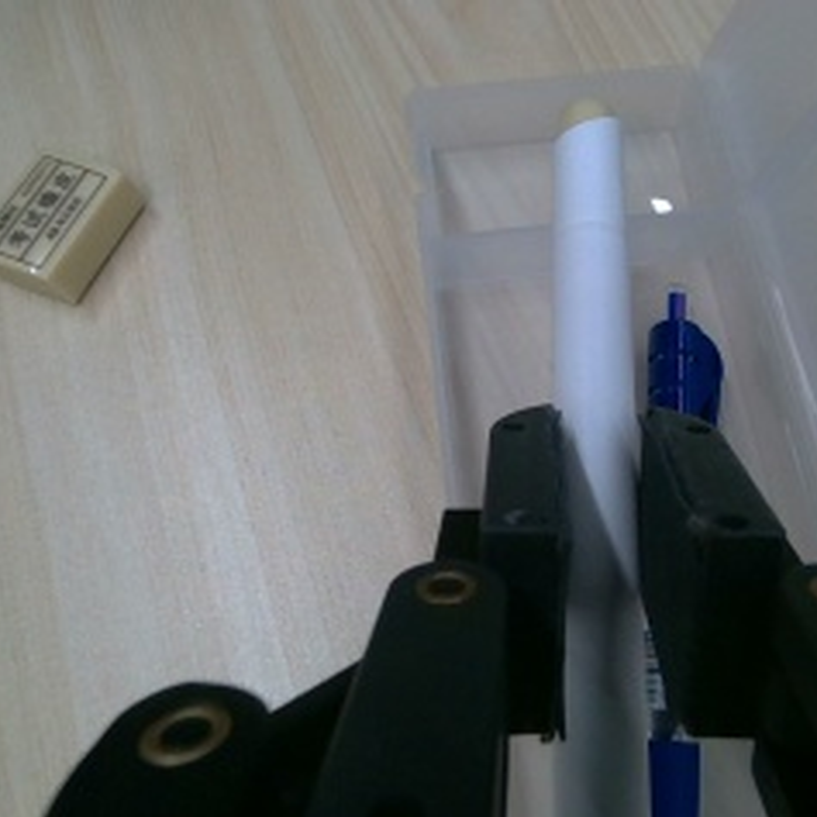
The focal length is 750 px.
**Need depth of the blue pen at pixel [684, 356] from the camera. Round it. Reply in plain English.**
Its depth is about 6 inches.

